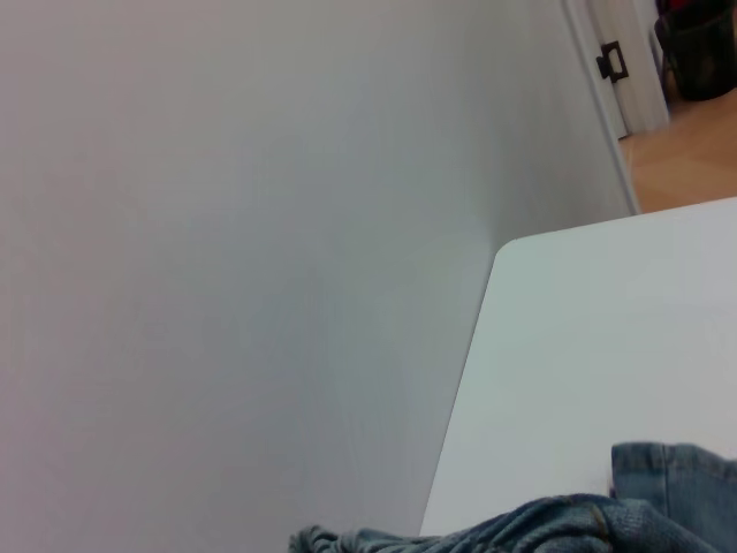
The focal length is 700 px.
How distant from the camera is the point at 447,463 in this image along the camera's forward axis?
0.583 meters

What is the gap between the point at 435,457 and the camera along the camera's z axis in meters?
0.592

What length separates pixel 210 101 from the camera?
1.363 ft

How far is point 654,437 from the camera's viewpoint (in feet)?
1.682

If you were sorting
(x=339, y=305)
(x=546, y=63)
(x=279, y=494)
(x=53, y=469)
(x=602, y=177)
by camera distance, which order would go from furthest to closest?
(x=602, y=177)
(x=546, y=63)
(x=339, y=305)
(x=279, y=494)
(x=53, y=469)

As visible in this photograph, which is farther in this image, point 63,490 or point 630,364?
point 630,364

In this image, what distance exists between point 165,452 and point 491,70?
2.097ft

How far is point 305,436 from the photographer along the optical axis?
1.479 feet

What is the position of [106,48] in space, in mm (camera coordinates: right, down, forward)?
(-128, -117, 357)

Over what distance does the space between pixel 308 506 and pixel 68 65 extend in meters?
0.287

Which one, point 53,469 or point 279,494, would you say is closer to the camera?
point 53,469

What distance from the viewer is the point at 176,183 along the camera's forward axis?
385 millimetres

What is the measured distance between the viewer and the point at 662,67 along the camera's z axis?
6.705 ft

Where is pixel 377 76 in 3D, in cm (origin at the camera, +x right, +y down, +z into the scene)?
(1.5, -17.2, 59.5)

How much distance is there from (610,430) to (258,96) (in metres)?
0.354

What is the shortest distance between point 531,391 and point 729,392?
0.493 ft

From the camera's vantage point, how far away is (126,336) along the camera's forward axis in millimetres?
344

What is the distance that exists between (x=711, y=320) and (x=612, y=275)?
0.109 meters

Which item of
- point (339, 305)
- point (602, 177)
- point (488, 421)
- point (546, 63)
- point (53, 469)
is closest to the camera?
point (53, 469)

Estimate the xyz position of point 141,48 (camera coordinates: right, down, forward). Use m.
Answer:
(-0.116, -0.123, 0.376)

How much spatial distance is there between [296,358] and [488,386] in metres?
0.237

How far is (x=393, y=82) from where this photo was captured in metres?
0.619
